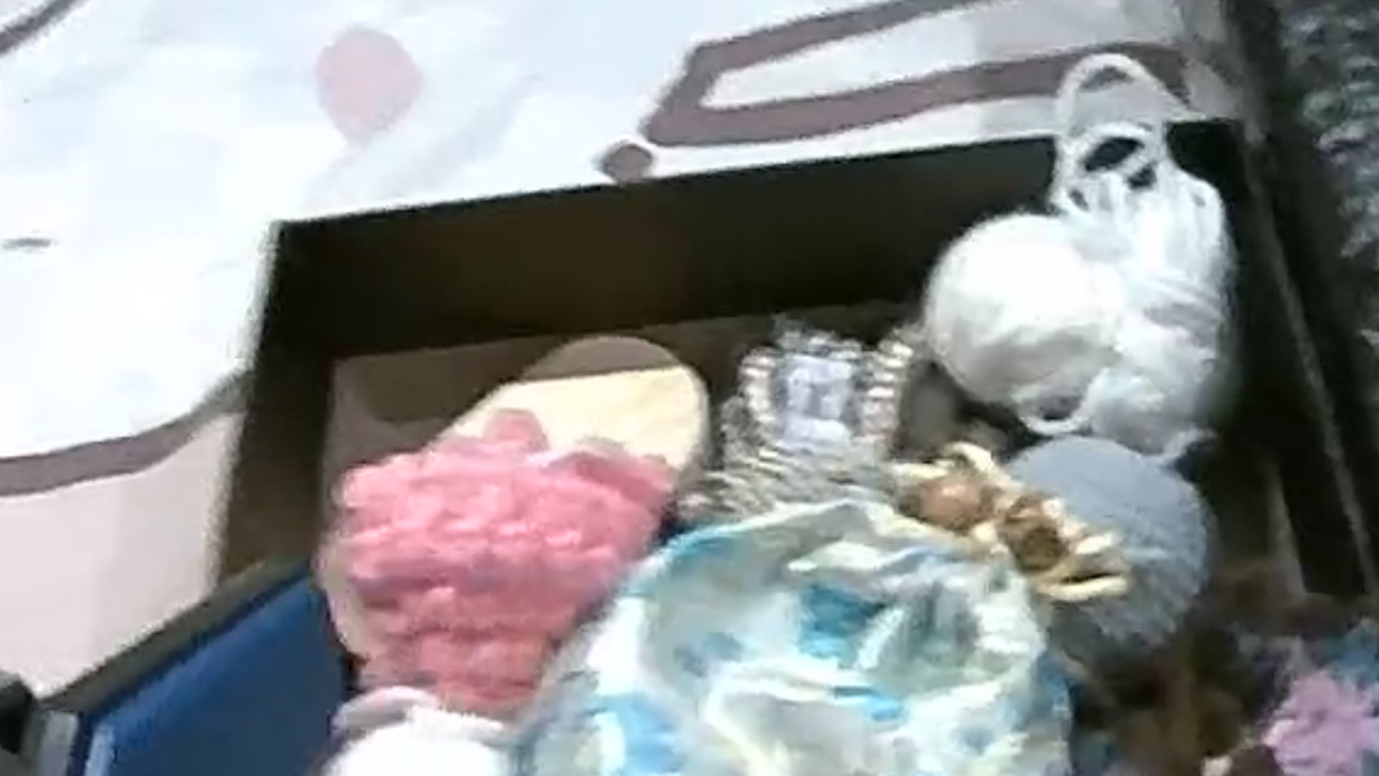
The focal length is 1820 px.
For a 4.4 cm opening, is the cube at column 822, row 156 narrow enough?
no cube in view
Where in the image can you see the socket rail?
no socket rail in view
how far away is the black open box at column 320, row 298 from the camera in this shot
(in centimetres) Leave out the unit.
35.9
